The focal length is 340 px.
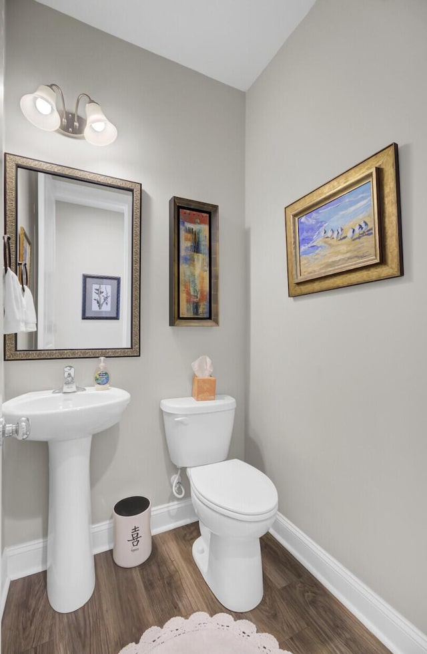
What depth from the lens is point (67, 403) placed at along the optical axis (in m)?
1.54

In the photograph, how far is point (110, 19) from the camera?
1703mm

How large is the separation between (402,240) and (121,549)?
182cm

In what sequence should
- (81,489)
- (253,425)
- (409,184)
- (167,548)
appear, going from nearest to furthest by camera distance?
(409,184)
(81,489)
(167,548)
(253,425)

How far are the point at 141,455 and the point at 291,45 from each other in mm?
2330

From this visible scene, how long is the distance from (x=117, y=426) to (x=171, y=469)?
0.42 metres

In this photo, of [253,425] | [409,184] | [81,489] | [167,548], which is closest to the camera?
[409,184]

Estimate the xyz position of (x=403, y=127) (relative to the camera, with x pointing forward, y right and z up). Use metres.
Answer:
(1.19, 0.67, 0.71)

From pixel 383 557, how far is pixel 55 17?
2.81 metres

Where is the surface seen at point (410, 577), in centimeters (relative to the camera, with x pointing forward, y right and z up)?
(117, 69, -87)

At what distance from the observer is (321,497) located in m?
1.56

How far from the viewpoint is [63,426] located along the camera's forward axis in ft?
4.30

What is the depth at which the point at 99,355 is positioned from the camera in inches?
67.6

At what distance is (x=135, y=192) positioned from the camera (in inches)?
70.7

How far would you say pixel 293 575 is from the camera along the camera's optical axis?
1.56 meters

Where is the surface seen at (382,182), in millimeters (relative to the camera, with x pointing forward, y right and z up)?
(1253, 632, 541)

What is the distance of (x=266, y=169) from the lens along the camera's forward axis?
6.45 ft

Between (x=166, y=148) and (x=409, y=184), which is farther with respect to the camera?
(x=166, y=148)

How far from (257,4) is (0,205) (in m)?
1.67

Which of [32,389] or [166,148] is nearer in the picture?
[32,389]

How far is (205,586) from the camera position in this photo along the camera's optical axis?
149 centimetres

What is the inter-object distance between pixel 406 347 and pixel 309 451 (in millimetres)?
733

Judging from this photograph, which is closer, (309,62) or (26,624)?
(26,624)
